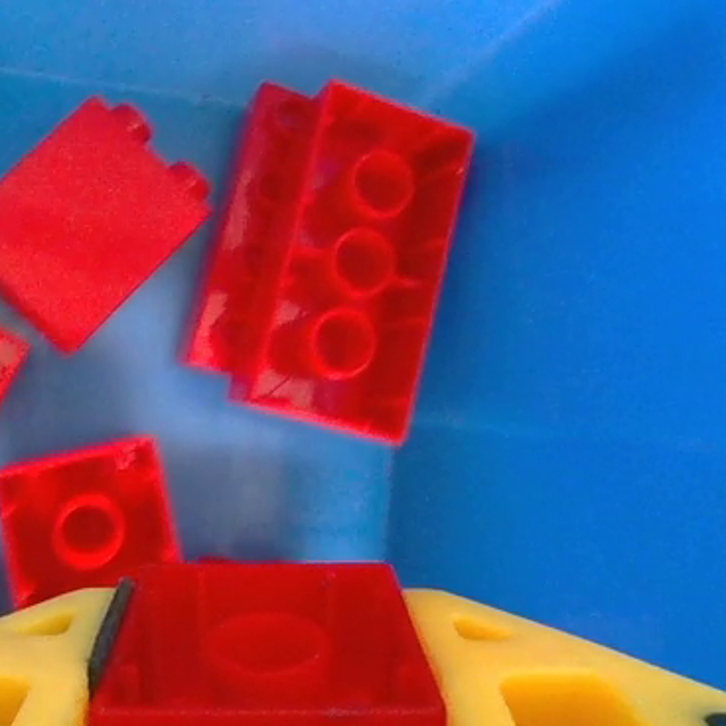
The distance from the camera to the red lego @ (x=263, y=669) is 70 millimetres.
